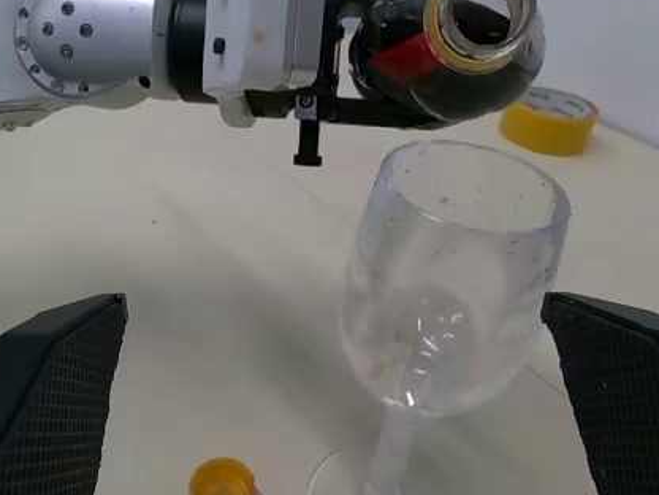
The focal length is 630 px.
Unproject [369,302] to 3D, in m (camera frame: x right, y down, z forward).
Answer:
(0.014, 0.020, 0.229)

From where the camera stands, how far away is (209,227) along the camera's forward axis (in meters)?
0.481

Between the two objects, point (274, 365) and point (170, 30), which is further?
point (274, 365)

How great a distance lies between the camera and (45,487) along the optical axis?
0.067 meters

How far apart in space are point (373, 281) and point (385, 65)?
81mm

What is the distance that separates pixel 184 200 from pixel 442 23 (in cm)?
33.6

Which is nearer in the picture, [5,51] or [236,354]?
[5,51]

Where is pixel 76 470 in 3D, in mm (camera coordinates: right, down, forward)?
(-32, 28, 76)

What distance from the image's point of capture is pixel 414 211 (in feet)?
0.672

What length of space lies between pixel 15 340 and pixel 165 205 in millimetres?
439

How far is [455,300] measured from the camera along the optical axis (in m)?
0.214

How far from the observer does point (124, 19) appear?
0.253 m

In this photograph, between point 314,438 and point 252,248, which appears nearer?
point 314,438

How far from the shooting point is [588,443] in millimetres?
97

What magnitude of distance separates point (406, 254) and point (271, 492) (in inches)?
6.19

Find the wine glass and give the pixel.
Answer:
(444, 287)

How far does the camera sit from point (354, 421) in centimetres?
34.4

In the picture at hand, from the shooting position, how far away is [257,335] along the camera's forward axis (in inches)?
15.36
